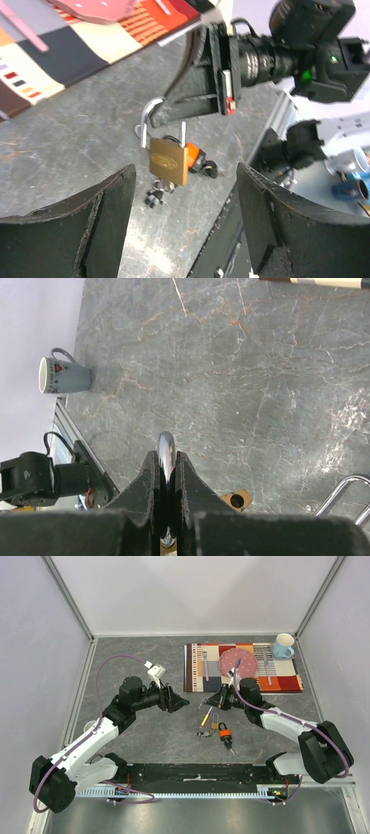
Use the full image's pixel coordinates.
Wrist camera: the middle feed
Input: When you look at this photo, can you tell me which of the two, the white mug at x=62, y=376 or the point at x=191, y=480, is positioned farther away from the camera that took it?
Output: the white mug at x=62, y=376
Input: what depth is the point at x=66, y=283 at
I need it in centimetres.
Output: ~65.0 cm
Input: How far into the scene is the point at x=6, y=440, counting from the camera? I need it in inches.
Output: ~28.5 in
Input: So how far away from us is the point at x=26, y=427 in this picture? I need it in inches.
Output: ~29.1 in
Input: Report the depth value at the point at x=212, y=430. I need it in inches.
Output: ~11.4 in
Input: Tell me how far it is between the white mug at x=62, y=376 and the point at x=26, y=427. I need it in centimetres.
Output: ~32.2 cm
